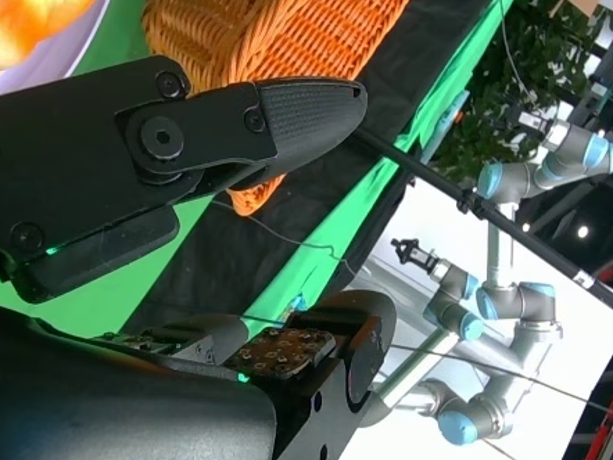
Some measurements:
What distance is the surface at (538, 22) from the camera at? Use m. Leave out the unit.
4.312
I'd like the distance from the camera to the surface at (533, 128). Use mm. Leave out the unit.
1299
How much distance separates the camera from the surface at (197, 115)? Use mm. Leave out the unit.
85
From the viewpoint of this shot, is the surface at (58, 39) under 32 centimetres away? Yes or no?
yes
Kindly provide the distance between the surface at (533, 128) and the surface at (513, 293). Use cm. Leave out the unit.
65.3
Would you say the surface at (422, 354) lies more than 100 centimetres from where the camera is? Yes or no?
yes
